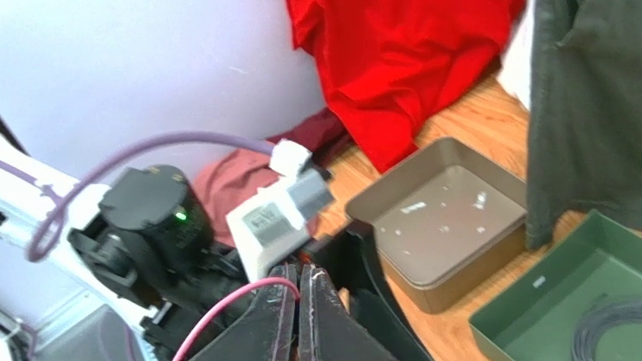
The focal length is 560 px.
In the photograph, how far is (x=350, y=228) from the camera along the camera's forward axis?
386 millimetres

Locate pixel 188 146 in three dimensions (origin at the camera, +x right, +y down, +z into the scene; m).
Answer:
(-0.211, -0.053, 0.880)

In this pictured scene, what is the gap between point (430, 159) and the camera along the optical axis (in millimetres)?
779

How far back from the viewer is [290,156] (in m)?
0.348

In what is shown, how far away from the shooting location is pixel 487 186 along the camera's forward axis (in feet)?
2.466

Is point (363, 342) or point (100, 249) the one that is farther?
point (100, 249)

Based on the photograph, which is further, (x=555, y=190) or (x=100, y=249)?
(x=555, y=190)

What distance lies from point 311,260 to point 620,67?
13.03 inches

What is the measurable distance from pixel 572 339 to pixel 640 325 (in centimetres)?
6.5

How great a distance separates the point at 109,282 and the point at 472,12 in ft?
2.156

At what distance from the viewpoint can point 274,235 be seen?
32.3 cm

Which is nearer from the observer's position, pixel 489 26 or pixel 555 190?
pixel 555 190

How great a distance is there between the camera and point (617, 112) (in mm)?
545

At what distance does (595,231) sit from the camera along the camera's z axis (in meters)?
0.603

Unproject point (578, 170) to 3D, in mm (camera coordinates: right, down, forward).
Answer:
(277, -10, 614)

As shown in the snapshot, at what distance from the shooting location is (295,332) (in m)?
0.098

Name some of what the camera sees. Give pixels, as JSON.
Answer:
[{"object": "thin pink cable", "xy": [240, 293]}]

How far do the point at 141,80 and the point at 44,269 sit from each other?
1.087 ft
